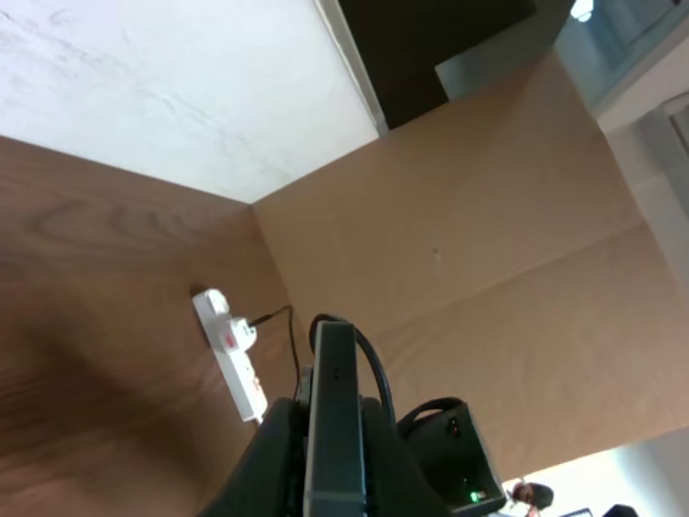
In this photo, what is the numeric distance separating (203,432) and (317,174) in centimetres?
67.6

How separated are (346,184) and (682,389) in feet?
2.631

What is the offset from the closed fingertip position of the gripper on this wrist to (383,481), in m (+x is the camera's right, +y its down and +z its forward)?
(0.009, -0.003, -0.032)

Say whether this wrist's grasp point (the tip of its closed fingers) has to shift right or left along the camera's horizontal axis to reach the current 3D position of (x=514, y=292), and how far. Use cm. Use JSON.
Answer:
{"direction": "right", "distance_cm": 36.4}

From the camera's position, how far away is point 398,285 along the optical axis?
105.9 cm

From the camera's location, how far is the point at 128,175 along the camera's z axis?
69.5cm

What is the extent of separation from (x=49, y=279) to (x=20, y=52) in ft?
0.705

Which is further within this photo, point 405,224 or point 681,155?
point 681,155

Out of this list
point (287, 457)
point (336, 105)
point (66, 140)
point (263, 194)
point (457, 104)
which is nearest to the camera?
point (287, 457)

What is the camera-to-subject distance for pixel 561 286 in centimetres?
97.7

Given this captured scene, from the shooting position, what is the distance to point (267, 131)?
29.81 inches

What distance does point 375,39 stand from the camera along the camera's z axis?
0.767 m

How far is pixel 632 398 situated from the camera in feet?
3.092

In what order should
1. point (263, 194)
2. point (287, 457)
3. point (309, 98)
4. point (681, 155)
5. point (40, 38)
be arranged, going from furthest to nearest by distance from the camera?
point (681, 155) → point (263, 194) → point (309, 98) → point (40, 38) → point (287, 457)

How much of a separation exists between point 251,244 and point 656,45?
1687 millimetres

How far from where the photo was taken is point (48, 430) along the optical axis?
15.55 inches

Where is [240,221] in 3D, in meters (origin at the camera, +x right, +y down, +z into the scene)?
(-0.236, -0.083, 1.051)

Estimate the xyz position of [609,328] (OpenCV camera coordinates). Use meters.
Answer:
(0.536, 0.141, 0.955)

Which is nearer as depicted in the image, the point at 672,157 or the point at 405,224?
the point at 405,224

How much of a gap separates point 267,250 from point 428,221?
0.393 m

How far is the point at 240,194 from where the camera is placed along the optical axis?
1048 mm

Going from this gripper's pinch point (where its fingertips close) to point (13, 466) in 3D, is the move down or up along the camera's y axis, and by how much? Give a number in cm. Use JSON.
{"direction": "down", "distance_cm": 12.9}

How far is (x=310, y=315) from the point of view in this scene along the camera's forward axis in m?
1.115

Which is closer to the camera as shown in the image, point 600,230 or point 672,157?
point 600,230

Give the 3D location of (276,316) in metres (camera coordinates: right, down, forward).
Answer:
(-0.150, 0.127, 1.019)

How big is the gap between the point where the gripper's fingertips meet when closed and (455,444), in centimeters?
20.0

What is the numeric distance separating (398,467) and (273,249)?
1.094 m
